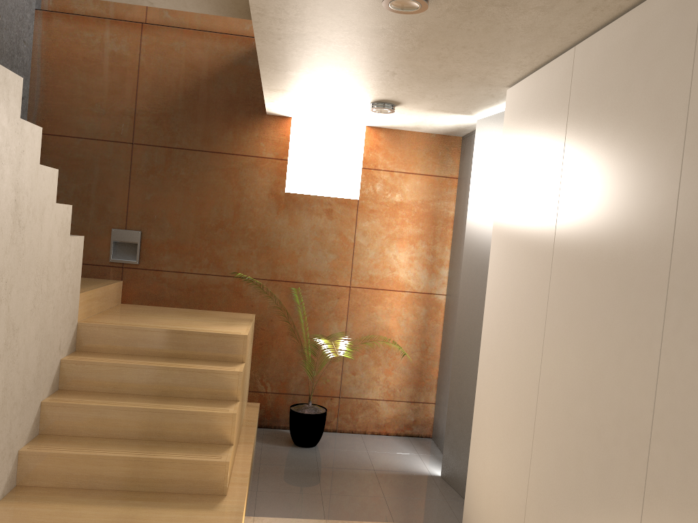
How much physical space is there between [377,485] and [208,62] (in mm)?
3390

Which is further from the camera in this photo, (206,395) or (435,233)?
(435,233)

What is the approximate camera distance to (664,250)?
72.7 inches

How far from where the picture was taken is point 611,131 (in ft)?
7.28

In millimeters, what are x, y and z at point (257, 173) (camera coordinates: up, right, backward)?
(704, -731, -4820)

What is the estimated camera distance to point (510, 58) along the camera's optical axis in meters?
2.87

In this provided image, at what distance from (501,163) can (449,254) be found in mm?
1738

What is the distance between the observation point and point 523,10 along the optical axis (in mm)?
2288

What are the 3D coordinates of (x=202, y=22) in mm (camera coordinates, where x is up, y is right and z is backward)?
(1909, -1165, -4815)

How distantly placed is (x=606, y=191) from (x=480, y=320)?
1.79 m

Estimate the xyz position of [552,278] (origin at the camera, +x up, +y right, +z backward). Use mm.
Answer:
(-74, 871, -2588)

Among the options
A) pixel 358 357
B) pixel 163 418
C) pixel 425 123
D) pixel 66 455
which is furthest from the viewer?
pixel 358 357

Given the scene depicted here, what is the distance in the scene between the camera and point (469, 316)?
13.2 feet

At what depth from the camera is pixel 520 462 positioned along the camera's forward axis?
2.74 meters

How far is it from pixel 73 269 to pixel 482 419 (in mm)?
2523

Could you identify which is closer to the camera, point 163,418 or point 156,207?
point 163,418

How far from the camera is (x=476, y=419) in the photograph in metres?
3.38

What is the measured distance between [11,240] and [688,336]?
8.92 feet

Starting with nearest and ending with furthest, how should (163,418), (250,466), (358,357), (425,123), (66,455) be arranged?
(66,455) < (163,418) < (250,466) < (425,123) < (358,357)

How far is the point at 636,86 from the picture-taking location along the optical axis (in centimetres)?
208

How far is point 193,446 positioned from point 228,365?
59cm

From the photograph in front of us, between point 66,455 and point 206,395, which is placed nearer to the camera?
point 66,455

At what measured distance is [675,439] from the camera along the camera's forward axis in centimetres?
172
